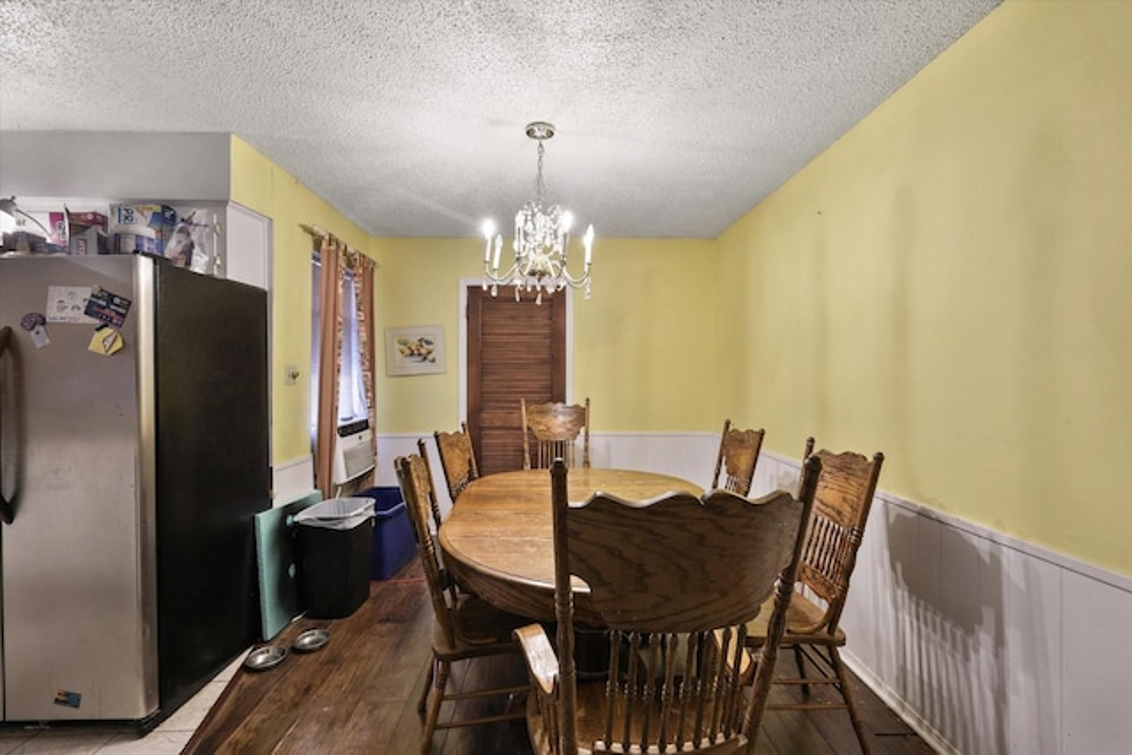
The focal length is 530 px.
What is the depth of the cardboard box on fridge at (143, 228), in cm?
243.0
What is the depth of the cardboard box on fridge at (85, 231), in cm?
205.5
